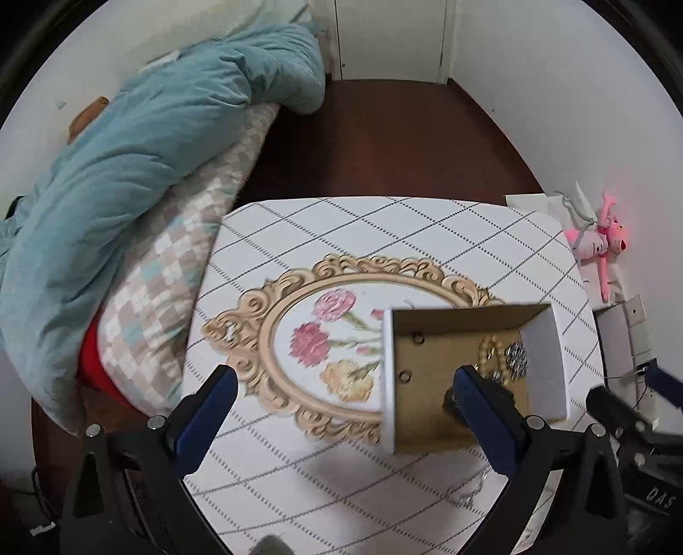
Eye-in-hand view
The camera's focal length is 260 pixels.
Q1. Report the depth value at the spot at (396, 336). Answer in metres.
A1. Roughly 0.270 metres.

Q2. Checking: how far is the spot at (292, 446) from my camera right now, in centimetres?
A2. Roughly 22.8 centimetres.

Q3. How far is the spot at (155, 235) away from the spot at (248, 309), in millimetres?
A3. Roughly 207 millimetres.

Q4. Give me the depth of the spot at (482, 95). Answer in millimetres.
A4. Roughly 1131 millimetres.

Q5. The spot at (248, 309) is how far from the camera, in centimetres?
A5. Roughly 29.7 centimetres.

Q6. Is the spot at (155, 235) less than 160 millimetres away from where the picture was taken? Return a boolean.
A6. False

